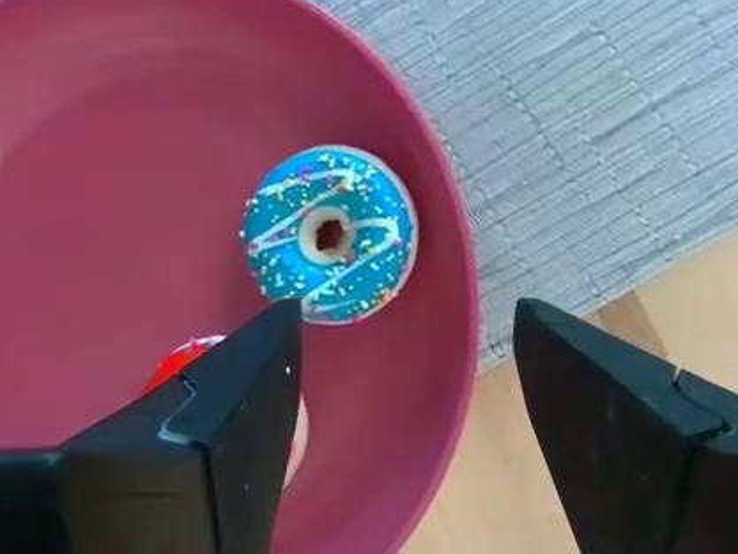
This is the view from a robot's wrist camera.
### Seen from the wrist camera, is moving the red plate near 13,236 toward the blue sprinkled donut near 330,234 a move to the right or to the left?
Right

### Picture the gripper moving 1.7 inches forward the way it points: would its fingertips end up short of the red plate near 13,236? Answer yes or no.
Yes

